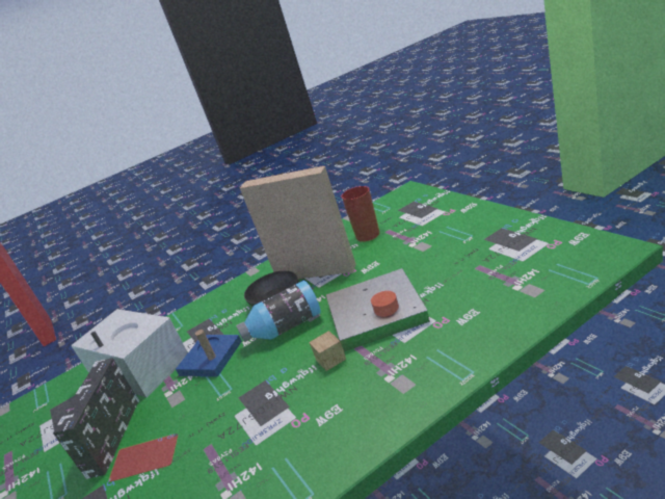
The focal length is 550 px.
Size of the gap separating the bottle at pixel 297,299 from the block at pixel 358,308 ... 15 mm
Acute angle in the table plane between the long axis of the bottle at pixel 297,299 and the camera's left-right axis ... 26 deg
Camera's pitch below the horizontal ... 27 deg
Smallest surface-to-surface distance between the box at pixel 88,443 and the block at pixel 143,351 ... 9 mm
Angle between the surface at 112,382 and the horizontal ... 90 deg
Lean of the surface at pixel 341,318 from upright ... 90 deg
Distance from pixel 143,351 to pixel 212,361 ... 103 mm
